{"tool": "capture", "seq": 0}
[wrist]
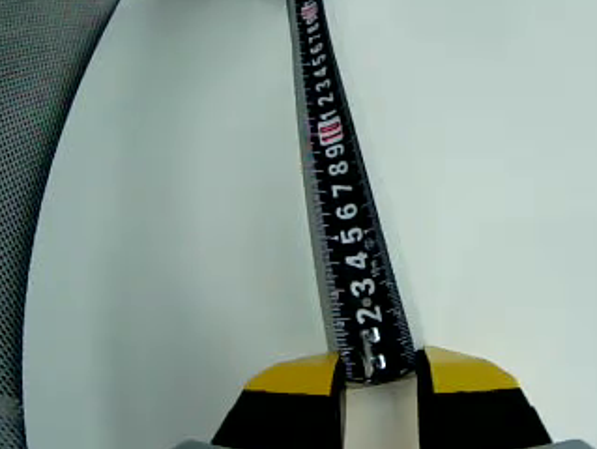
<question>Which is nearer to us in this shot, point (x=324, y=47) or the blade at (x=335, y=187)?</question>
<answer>the blade at (x=335, y=187)</answer>
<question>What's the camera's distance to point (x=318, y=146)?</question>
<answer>6.5 inches</answer>
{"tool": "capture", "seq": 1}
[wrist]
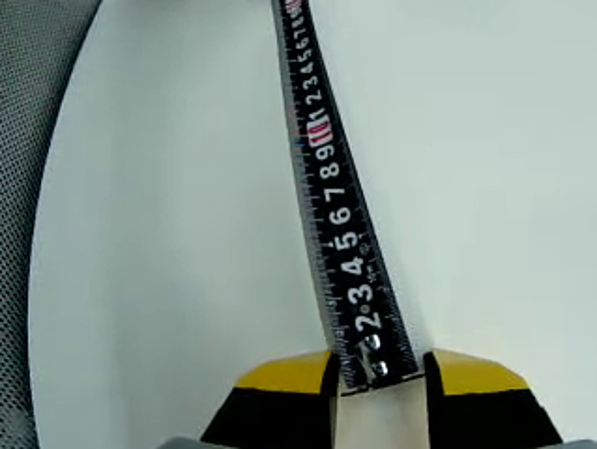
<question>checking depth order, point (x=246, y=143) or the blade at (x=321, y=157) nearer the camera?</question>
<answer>the blade at (x=321, y=157)</answer>
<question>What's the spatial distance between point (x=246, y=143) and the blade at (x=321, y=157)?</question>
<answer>1.7 inches</answer>
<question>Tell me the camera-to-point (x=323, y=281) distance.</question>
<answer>5.4 inches</answer>
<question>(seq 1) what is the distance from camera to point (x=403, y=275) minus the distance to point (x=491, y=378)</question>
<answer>2.2 inches</answer>
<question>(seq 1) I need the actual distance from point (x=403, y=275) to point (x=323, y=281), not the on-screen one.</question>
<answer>1.2 inches</answer>
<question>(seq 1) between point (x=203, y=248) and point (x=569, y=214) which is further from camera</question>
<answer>point (x=203, y=248)</answer>
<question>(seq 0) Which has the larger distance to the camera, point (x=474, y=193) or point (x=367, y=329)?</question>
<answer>point (x=474, y=193)</answer>
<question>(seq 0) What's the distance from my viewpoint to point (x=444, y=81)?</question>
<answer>7.1 inches</answer>
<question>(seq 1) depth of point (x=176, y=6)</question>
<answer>9.8 inches</answer>
